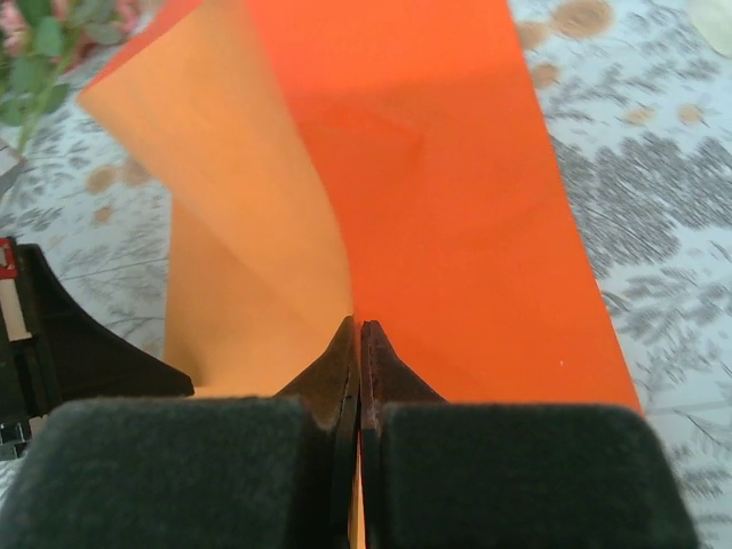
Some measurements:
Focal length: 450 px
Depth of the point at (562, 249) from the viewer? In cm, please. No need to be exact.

The camera is 26 cm from the point at (562, 249).

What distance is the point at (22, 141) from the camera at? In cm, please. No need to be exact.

Its depth is about 43 cm.

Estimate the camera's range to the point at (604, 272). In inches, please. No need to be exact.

The point at (604, 272) sits about 10 in away.

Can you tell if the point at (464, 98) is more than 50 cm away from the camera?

no

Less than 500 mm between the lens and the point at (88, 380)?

yes

